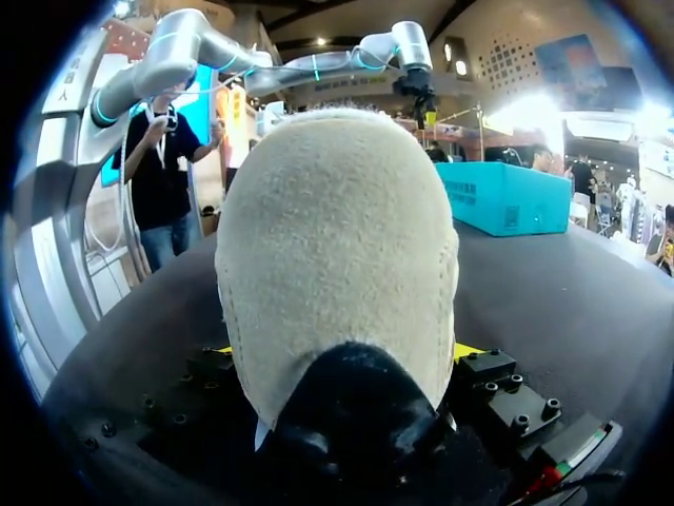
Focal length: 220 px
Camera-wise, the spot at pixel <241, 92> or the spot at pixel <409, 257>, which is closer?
The spot at pixel <409, 257>.

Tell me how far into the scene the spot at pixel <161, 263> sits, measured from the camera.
0.852 m.

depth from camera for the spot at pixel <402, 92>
0.485 m.

